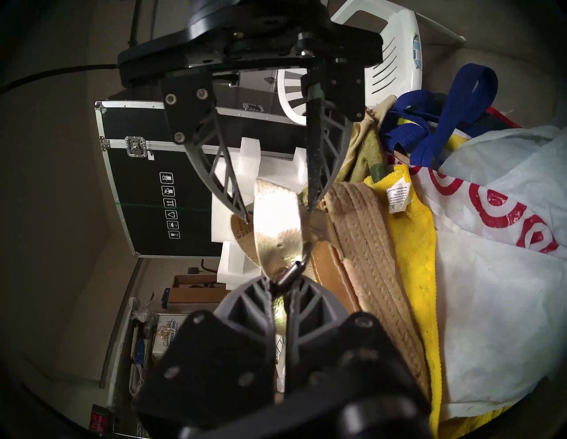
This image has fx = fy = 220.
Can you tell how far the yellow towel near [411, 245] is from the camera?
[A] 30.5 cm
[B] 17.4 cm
[B] 17.4 cm
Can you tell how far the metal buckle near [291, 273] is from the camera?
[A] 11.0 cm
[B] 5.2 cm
[A] 11.0 cm
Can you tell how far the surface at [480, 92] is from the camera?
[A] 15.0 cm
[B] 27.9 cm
[A] 15.0 cm
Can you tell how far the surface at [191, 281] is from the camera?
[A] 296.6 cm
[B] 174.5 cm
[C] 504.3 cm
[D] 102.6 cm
[A] 296.6 cm
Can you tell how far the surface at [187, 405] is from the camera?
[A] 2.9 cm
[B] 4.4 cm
[B] 4.4 cm
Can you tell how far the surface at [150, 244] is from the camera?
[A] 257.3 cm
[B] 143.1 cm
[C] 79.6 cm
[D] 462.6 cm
[B] 143.1 cm
